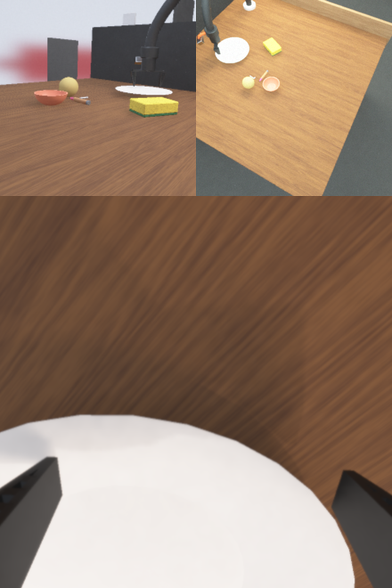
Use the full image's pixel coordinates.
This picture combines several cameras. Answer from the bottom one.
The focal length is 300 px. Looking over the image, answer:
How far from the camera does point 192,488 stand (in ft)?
0.43

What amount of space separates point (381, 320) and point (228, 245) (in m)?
0.06

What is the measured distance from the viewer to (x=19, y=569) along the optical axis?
0.08 m

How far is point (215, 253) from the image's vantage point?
0.347 ft

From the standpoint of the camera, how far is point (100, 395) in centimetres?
12.2

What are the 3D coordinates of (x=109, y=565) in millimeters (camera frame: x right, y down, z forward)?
(-45, 90, 150)

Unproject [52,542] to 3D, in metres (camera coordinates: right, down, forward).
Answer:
(-0.071, 0.075, 0.143)

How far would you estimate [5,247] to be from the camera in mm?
100

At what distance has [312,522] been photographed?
0.12 meters

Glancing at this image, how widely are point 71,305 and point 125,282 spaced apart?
22 millimetres

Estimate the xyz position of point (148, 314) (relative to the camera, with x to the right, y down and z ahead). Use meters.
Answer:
(-0.018, -0.029, 0.111)

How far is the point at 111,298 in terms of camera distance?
0.11 meters

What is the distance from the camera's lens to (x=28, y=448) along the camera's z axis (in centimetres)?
10.6

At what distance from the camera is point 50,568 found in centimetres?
14.9
